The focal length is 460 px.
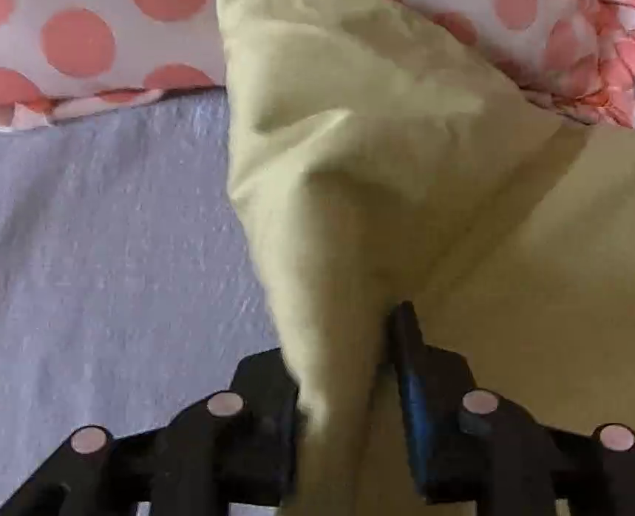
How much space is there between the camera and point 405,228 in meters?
0.122

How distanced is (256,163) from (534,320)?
0.099 m

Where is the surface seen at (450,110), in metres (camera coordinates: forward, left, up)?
(0.124, -0.039, 0.043)

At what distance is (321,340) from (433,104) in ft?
0.247

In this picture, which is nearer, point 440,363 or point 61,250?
point 440,363

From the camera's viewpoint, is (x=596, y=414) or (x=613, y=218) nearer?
(x=596, y=414)

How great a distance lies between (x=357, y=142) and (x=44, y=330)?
4.23 inches

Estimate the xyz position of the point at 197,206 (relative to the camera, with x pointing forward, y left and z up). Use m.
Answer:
(0.149, 0.041, 0.017)

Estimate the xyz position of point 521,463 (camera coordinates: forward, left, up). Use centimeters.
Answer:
(6.4, -3.2, -3.5)

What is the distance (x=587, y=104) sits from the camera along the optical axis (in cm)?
22.0

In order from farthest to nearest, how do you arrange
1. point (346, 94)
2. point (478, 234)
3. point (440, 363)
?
point (478, 234) → point (346, 94) → point (440, 363)

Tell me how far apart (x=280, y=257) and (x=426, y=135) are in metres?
0.054

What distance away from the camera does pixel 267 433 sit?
0.265 ft

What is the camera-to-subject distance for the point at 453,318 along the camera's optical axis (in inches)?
5.20

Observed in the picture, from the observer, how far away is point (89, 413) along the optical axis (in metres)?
0.113

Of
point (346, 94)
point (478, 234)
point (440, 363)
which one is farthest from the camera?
point (478, 234)

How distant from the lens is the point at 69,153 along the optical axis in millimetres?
147

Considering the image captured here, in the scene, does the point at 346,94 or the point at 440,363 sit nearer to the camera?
the point at 440,363

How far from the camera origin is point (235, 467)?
7.4 centimetres

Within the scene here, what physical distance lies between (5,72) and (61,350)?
0.341ft

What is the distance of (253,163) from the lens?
4.59 inches

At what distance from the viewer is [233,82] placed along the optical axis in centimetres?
12.7

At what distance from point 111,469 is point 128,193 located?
0.102 m
